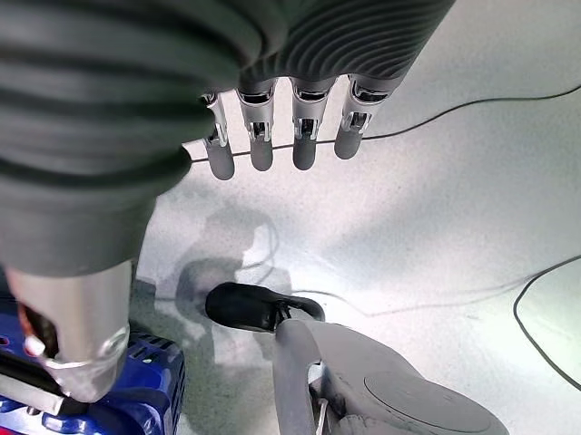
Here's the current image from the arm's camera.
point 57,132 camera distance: 4 cm.
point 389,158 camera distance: 51 cm.
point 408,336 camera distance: 49 cm.
